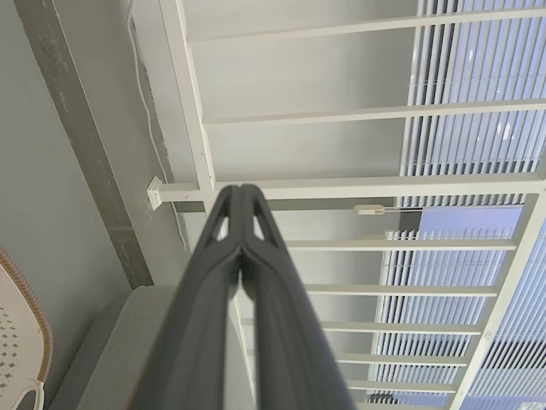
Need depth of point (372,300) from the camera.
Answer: 127.8 cm
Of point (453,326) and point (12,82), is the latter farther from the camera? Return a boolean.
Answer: False
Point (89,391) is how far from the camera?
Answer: 56.9 cm
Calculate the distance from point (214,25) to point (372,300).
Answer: 102.2 cm
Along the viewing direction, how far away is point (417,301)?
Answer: 121.5 cm
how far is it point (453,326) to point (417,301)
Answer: 15.0 cm
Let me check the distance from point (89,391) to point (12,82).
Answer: 54.2 cm
